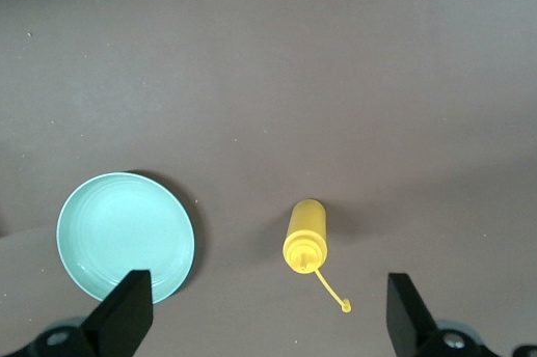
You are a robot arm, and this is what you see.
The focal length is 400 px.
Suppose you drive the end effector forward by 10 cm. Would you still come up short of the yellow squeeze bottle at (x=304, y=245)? Yes
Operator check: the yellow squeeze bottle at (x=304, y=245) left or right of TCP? Right
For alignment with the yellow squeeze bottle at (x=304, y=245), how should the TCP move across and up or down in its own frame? Right: 1.9 cm, then down: 8.5 cm
